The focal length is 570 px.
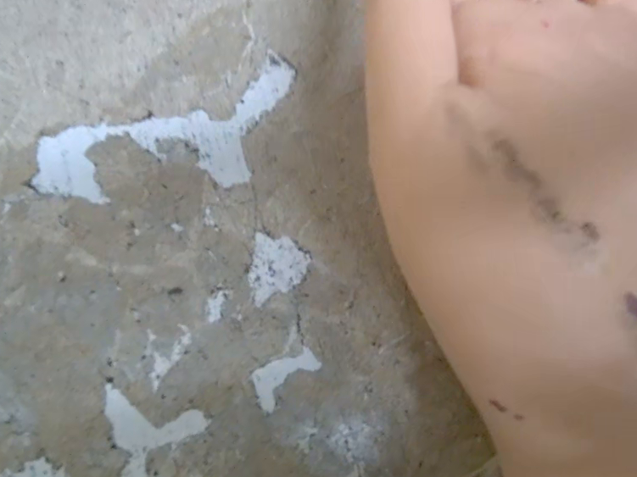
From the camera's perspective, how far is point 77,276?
121 millimetres

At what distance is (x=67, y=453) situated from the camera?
0.366ft

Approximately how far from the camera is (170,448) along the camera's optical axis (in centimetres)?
11.5

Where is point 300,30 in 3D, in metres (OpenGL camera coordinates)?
(-0.004, 0.046, -0.145)

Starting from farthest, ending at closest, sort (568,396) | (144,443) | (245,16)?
(245,16)
(144,443)
(568,396)

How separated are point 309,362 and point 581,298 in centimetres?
5.9

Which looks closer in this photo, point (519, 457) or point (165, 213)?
point (519, 457)

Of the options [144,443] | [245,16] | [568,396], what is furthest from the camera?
[245,16]

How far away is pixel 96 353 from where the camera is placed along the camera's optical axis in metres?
0.118

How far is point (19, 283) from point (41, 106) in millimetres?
37

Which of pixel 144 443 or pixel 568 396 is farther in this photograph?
pixel 144 443

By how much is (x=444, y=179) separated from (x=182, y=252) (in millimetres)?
60

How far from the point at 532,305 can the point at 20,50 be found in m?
0.118

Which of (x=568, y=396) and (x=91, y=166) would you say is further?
(x=91, y=166)

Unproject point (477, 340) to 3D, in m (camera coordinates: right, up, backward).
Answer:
(0.026, -0.016, -0.093)

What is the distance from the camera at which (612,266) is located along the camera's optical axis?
0.089 metres

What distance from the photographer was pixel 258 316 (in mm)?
125

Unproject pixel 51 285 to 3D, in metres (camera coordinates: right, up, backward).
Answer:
(-0.056, -0.010, -0.120)

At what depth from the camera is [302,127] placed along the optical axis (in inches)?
5.45

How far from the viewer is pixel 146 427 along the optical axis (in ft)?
0.379

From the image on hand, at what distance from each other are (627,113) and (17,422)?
5.08 inches

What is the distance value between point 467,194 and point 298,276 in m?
0.048

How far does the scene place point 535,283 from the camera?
0.292 feet
